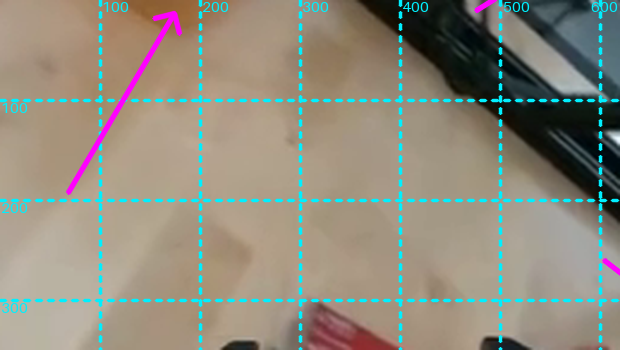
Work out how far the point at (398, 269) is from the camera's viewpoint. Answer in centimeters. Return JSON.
{"result_cm": 48.1}

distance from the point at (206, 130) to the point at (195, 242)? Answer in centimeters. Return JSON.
{"result_cm": 7.9}

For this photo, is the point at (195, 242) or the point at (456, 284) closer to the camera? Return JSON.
{"result": "point at (195, 242)"}

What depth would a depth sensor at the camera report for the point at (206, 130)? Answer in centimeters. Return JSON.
{"result_cm": 45.3}

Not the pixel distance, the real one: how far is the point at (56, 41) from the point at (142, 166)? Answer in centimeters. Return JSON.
{"result_cm": 8.4}

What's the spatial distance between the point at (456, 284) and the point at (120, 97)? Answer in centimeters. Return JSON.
{"result_cm": 24.1}

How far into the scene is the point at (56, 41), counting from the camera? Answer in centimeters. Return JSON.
{"result_cm": 42.5}

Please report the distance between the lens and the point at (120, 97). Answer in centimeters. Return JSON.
{"result_cm": 43.0}

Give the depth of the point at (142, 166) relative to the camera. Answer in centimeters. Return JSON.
{"result_cm": 41.2}

